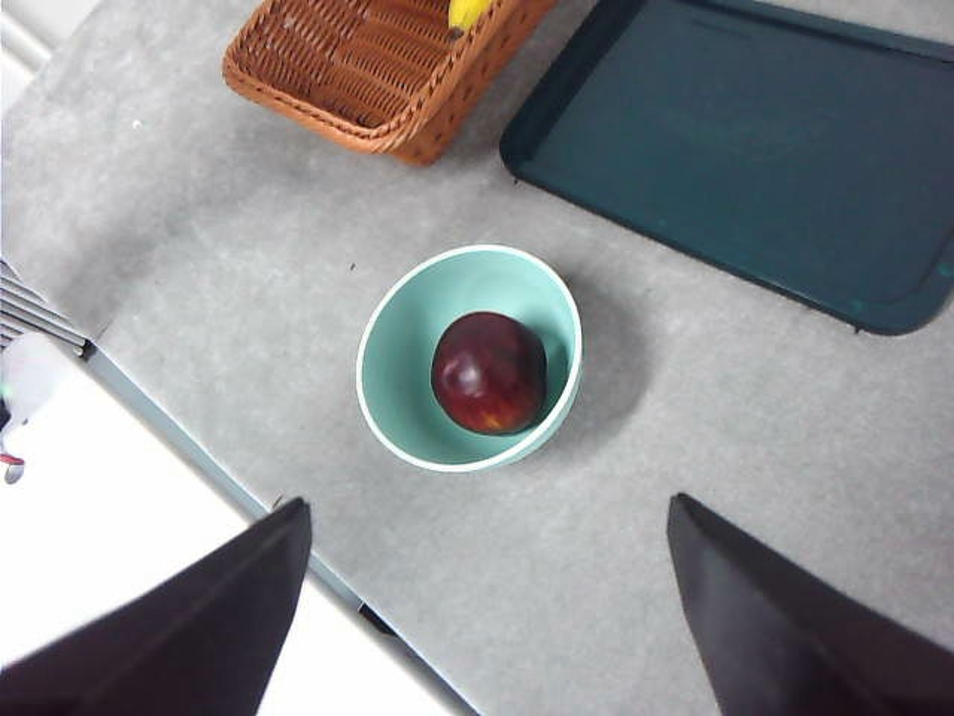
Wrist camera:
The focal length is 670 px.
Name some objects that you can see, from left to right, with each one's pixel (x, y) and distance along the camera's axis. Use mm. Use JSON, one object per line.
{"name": "brown wicker basket", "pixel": [361, 75], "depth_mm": 509}
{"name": "mint green bowl", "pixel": [398, 406], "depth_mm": 352}
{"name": "dark red apple", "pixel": [489, 373], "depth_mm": 325}
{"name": "dark green tray", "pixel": [808, 158], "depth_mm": 364}

